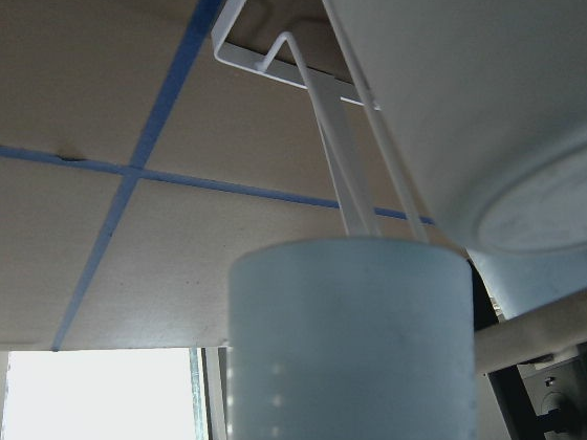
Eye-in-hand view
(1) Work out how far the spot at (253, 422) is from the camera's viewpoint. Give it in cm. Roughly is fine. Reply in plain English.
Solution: From where the picture was taken, the spot at (253, 422) is about 10 centimeters away.
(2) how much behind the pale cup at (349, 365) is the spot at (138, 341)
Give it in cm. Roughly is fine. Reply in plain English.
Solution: Relative to the pale cup at (349, 365), the spot at (138, 341) is further back by 54 centimeters.
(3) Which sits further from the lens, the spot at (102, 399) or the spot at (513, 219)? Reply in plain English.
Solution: Of the spot at (513, 219) and the spot at (102, 399), the more remote from the camera is the spot at (102, 399).
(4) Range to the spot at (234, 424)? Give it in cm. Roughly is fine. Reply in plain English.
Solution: The camera sees the spot at (234, 424) at a depth of 11 centimeters.
